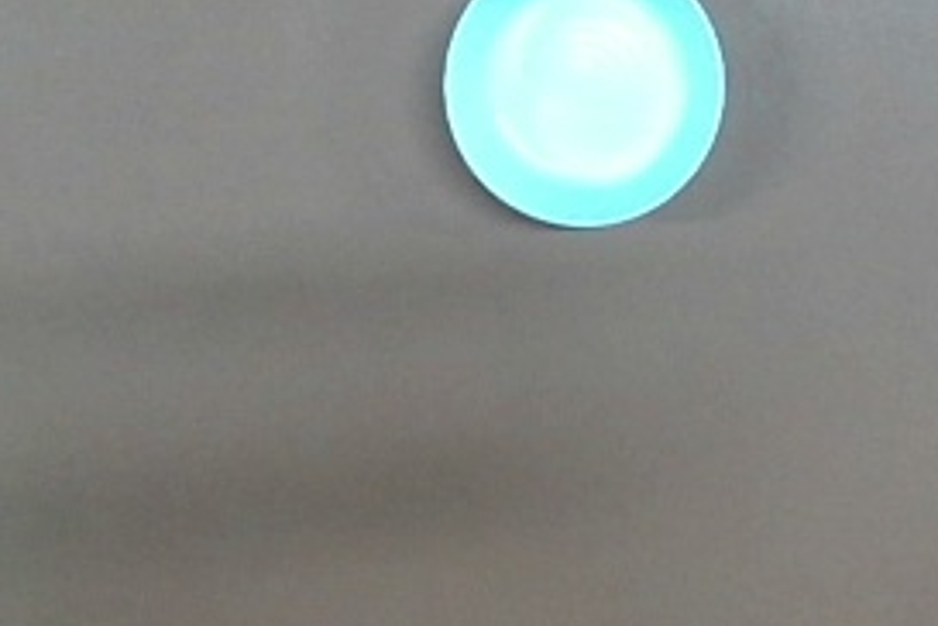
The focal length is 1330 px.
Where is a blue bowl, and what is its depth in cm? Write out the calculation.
Location: (589, 91)
Edge pixels: (441, 87), (726, 87)
Size in pixels = 726 - 441 = 285 px
Real size ≈ 12.6 cm
Distance = focal length · real size / size in pixels = 1330 · 12.6 / 285 = 58.8 cm
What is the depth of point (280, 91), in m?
0.615
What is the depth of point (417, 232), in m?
0.628
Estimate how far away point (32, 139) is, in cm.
62.0
